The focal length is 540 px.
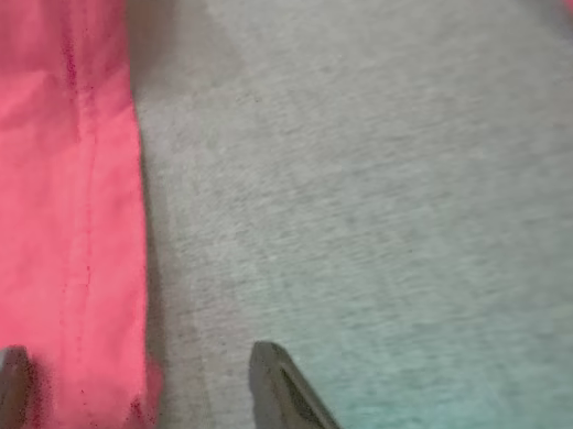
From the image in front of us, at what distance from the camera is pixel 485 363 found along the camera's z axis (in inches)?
4.19

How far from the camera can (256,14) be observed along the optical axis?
0.201 m

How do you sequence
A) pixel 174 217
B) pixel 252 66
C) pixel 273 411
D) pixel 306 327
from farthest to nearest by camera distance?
pixel 252 66, pixel 174 217, pixel 306 327, pixel 273 411

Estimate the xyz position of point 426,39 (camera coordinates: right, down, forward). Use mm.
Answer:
(36, -47, 176)

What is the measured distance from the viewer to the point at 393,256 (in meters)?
0.124

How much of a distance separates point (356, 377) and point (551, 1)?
12.6 cm

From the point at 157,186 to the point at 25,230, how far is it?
3.7 centimetres

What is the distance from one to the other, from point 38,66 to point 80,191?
0.053 m

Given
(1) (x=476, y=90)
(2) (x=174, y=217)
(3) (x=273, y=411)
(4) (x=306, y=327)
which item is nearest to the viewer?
(3) (x=273, y=411)

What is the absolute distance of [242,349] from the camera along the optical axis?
4.35 inches

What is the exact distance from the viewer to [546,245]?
0.123 metres

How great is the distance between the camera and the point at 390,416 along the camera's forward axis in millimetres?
100

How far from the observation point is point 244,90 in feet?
0.555

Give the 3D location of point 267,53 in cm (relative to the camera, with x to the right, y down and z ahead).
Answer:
(-0.7, -4.8, 18.2)

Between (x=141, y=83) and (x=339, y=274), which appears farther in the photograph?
(x=141, y=83)

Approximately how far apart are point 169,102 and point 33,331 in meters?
0.089

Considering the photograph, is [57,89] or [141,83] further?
[141,83]

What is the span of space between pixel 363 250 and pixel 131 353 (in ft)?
0.182

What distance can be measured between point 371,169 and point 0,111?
3.98 inches

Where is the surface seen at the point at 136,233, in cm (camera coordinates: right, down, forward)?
(-3.2, 0.4, 11.9)

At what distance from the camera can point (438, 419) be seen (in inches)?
3.93

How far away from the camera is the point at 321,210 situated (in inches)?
5.28

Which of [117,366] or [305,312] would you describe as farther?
[305,312]
